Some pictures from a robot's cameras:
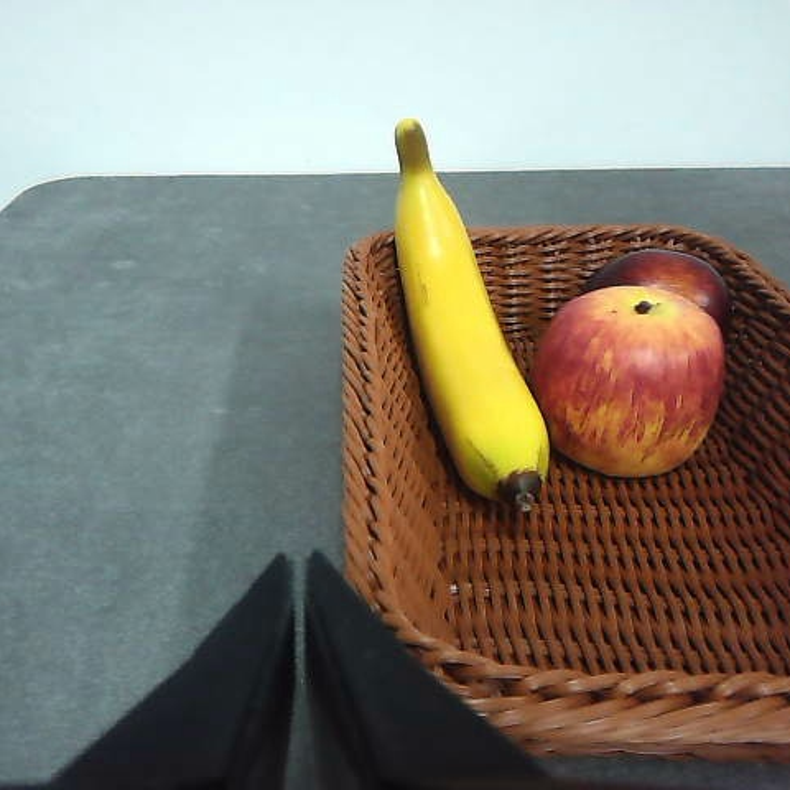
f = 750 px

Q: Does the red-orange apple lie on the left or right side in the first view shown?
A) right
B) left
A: A) right
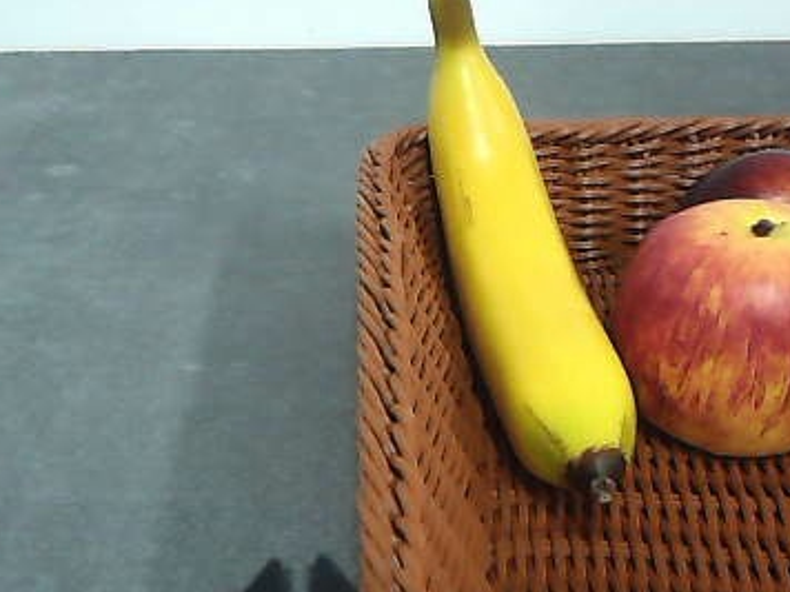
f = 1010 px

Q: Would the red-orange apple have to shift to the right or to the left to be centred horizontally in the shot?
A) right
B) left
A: B) left
